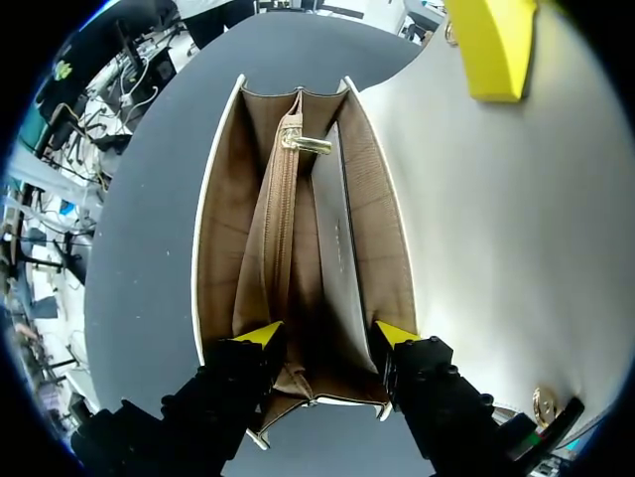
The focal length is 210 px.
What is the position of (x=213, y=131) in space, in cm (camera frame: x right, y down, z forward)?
(-13.4, -13.5, 19.4)

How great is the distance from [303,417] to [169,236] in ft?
0.782

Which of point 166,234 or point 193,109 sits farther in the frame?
point 193,109

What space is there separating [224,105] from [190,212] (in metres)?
0.147

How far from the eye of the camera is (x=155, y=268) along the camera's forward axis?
165 mm

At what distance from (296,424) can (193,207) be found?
0.841 ft

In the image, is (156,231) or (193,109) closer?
(156,231)

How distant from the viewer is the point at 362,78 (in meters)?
0.242

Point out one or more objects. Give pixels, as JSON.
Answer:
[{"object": "gold clasp", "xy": [313, 146]}]

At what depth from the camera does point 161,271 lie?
16.6cm

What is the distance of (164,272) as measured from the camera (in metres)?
0.167

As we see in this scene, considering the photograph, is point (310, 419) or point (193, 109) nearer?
point (310, 419)

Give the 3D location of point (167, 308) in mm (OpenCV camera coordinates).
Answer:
(-164, 63, 162)

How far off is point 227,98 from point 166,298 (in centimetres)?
25.2

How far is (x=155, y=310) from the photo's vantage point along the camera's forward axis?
0.159m

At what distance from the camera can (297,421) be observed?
6.55 inches

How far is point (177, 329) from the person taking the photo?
0.161 metres

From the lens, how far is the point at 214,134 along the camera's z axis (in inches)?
7.64
